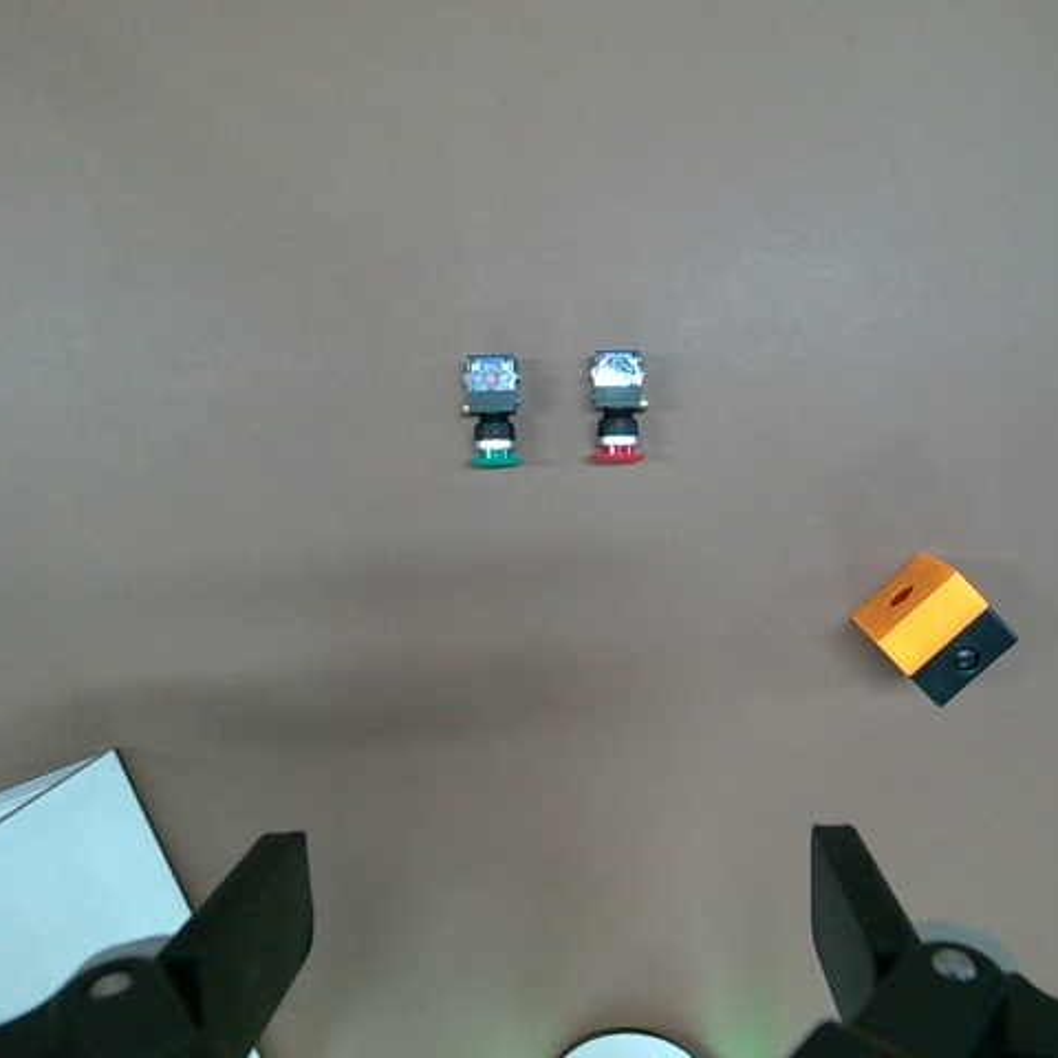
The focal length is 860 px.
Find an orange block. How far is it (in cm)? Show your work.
Pixel: (924, 607)
Opposite edges: (881, 647), (959, 575)
Apparent size = √((959 - 881)² + (647 - 575)²) = 106 px
Actual size ≈ 7.0 cm
Distance = focal length × actual size / apparent size = 860 × 7.0 / 106 = 56.8 cm
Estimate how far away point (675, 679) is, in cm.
65.9
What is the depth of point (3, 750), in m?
0.685
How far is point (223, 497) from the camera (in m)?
0.648
